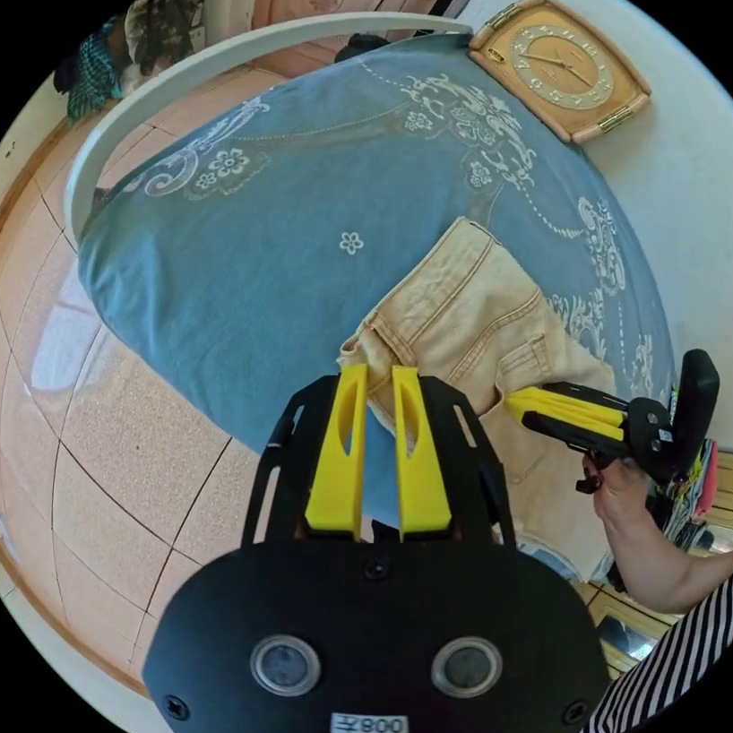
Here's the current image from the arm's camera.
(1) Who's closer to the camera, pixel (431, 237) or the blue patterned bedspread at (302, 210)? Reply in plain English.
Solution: The closer one is the blue patterned bedspread at (302, 210).
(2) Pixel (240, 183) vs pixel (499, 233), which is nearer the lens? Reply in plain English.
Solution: Pixel (240, 183) is closest.
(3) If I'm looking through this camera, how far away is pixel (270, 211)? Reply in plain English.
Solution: 20.4 cm, roughly.
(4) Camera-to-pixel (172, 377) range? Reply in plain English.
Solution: Roughly 19.2 cm from the viewpoint.
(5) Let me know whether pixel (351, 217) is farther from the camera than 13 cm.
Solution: Yes.
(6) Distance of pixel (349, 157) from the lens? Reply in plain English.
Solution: It's about 22.4 cm away.
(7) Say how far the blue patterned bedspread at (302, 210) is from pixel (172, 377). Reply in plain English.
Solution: It's about 19.7 cm.
